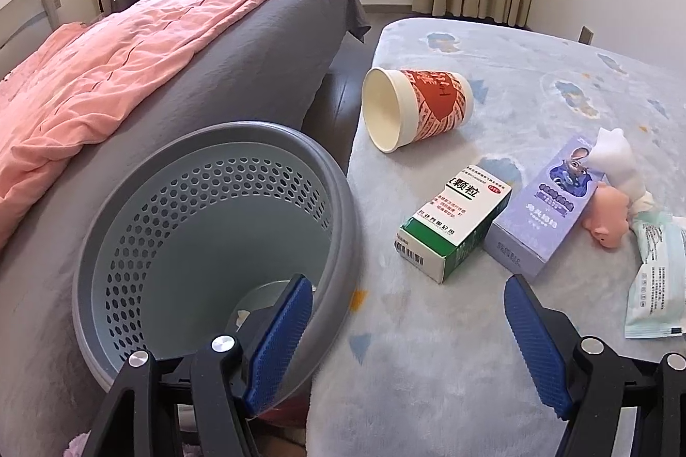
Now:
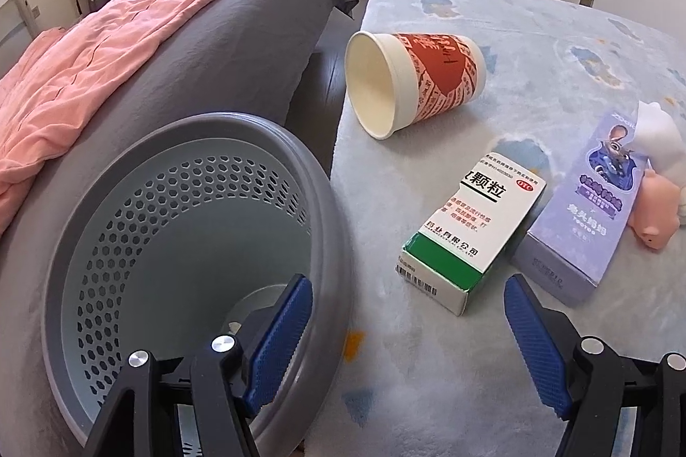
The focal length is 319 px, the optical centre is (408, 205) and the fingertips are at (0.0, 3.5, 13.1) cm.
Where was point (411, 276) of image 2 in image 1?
[405, 249]
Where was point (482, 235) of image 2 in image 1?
[458, 221]
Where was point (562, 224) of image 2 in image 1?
[520, 217]
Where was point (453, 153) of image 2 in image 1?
[443, 166]
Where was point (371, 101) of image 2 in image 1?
[381, 123]
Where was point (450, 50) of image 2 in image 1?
[445, 85]
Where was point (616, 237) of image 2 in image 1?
[565, 230]
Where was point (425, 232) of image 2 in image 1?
[417, 217]
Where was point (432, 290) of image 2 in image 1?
[420, 260]
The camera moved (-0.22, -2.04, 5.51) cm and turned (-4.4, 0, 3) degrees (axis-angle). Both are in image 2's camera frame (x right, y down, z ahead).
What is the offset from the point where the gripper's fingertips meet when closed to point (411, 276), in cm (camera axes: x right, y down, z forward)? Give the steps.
Same point in image 1: (405, 249)
Lens distortion: small
With the camera's turn undone = (405, 249) rotated by (4.4, 0, -3) degrees = (407, 224)
Disparity in y = 224 - 276 = -52 px
Pixels from centre = 224 - 205 = 19 px
Depth = (focal length * move down - pixels from centre * move ahead) / disparity = (319 * (-2.04) - 19 * 5.51) / (-52) = (-650.76 - 104.69) / (-52) = -755.45 / (-52) = 14.5 cm
Right of the camera = (x - centre x) * depth / focal length = (411 - 408) * 14.5 / 319 = 0.1 cm
Down from the camera = (y - centre y) * depth / focal length = (276 - 205) * 14.5 / 319 = 3.2 cm
Offset = (right, down, depth) - fingertips = (0.1, 3.2, 14.5) - (0.0, 3.5, 13.1) = (0.1, -0.3, 1.4) cm
Between the fingers? maybe
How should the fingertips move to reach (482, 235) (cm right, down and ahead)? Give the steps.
Same point in image 1: (458, 221)
Lens distortion: small
With the camera's turn undone = (458, 221) rotated by (4.4, 0, -3) degrees = (458, 194)
Disparity in y = 194 - 235 = -41 px
Pixels from centre = 194 - 205 = -11 px
Depth = (focal length * move down - pixels from centre * move ahead) / disparity = (319 * (-2.04) - (-11) * 5.51) / (-41) = (-650.76 - (-60.61)) / (-41) = -590.15 / (-41) = 14.4 cm
Right of the camera = (x - centre x) * depth / focal length = (482 - 408) * 14.4 / 319 = 3.3 cm
Down from the camera = (y - centre y) * depth / focal length = (235 - 205) * 14.4 / 319 = 1.4 cm
Offset = (right, down, depth) - fingertips = (3.3, 1.4, 14.4) - (0.0, 3.5, 13.1) = (3.3, -2.1, 1.3) cm
Between the fingers? no
